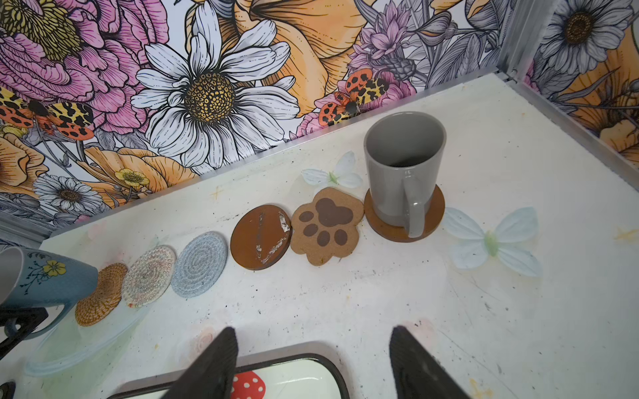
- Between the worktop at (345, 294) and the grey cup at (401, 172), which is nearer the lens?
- the grey cup
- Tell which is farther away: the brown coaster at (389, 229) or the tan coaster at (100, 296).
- the tan coaster
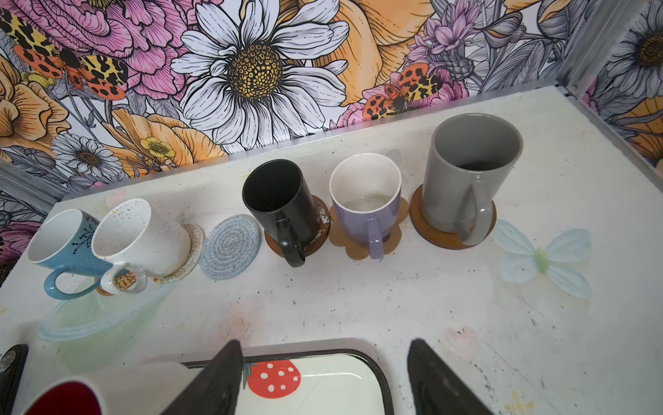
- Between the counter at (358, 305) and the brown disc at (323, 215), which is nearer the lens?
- the counter
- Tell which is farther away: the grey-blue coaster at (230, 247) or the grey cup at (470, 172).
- the grey-blue coaster
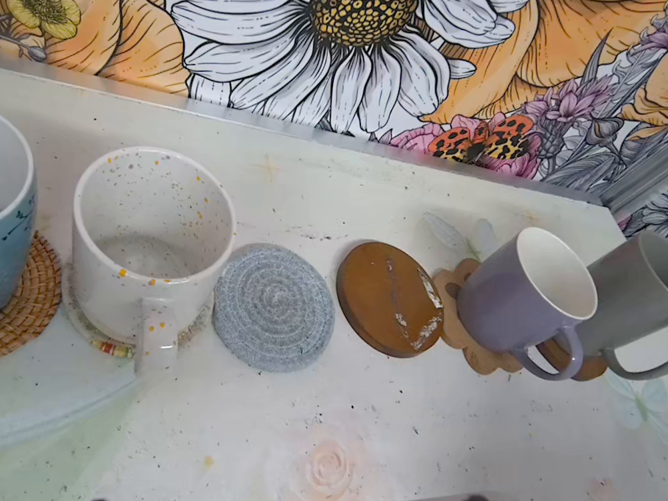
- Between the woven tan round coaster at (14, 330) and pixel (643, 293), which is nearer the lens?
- the woven tan round coaster at (14, 330)
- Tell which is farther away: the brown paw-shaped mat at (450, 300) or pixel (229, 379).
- the brown paw-shaped mat at (450, 300)
